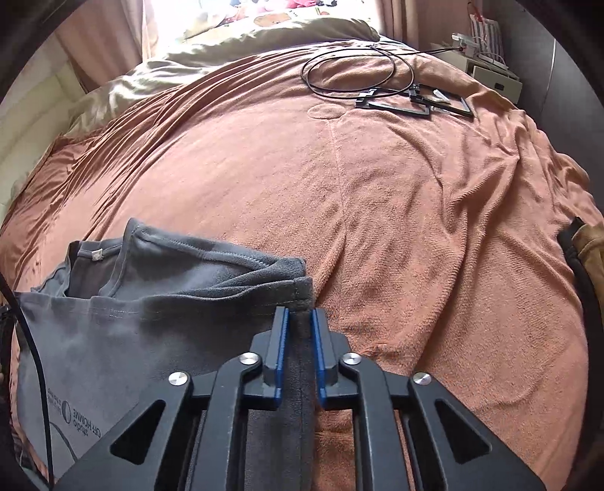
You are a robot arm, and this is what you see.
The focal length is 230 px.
depth reading for the brown blanket at pixel 415,208 (cm) = 16.6
camera-nearest of the spot at pixel 291,175 and the spot at pixel 305,53 = spot at pixel 291,175
estimated 3D distance, the spot at pixel 476,304 to the brown blanket at pixel 415,208 (cm) = 8.5
the spot at pixel 254,297 z distance from camera (cm) = 13.2
the spot at pixel 343,428-to-spot at pixel 380,247 depth gap (cm) = 4.9
more remote of the spot at pixel 476,304 and the spot at pixel 219,205 = spot at pixel 219,205
the spot at pixel 343,428 ↔ the spot at pixel 305,53 distance (cm) = 58.1
